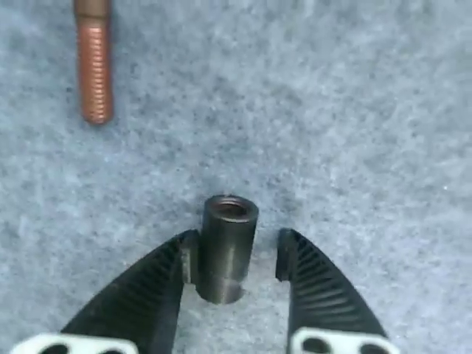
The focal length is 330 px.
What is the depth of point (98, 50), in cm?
9.0
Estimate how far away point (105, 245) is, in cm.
12.1
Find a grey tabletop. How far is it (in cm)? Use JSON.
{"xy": [369, 110], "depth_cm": 10.4}
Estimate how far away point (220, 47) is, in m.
0.096
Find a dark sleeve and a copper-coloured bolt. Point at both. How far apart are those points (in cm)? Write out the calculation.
Dark sleeve: at (223, 258), depth ≈ 10.3 cm
Copper-coloured bolt: at (94, 74), depth ≈ 9.2 cm
Offset across the image ≈ 6.4 cm
Depth offset = 10.3 - 9.2 = 1.1 cm
Total distance = √(offset across the image² + depth offset²) = √(6.4² + 1.1²) = 6.5 cm
